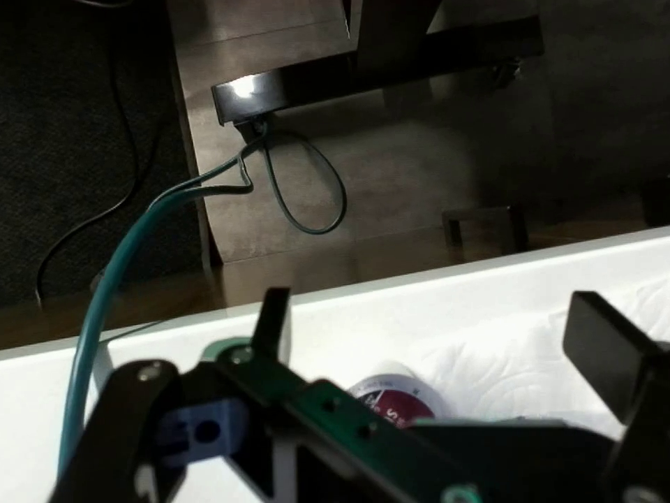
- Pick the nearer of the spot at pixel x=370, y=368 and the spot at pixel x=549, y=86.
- The spot at pixel x=370, y=368
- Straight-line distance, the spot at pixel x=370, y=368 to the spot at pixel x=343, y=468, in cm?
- About 15.8 centimetres
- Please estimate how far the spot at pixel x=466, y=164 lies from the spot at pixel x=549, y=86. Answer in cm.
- About 23.1 centimetres
